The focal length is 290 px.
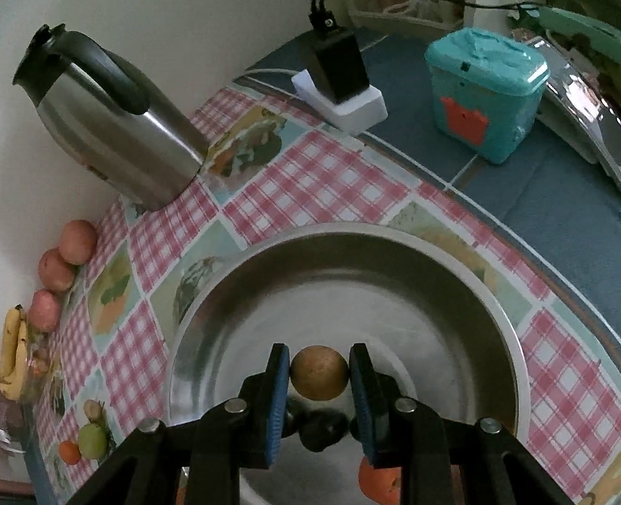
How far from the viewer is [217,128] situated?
34.2cm

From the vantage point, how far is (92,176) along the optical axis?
1.164 feet

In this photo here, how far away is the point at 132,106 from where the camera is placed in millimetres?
185

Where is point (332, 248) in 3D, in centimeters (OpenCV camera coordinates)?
(1.4, -0.3, 17.9)

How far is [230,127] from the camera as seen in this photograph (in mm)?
328

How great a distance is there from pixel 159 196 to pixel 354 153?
227 millimetres

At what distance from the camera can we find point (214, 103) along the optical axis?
0.382 metres

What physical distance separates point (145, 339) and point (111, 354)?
0.247 feet

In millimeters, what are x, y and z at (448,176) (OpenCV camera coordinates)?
(105, -60, 195)

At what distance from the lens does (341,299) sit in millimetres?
185

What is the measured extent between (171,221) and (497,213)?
1.025 feet

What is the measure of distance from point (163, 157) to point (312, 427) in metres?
0.296

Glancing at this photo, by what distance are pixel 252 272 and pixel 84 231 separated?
352mm

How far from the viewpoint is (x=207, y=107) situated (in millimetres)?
386

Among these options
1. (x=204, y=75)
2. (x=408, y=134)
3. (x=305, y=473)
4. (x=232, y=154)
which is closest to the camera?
(x=305, y=473)

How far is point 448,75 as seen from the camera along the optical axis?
0.483ft

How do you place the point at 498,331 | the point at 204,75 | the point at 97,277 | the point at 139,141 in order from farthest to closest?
the point at 204,75 > the point at 97,277 > the point at 139,141 > the point at 498,331

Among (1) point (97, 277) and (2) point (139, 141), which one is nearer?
(2) point (139, 141)

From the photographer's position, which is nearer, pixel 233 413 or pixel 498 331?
pixel 233 413

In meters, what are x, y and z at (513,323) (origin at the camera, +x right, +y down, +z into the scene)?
(0.124, 0.040, 0.138)

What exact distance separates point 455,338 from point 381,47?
368 millimetres

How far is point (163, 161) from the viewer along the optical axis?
0.911ft
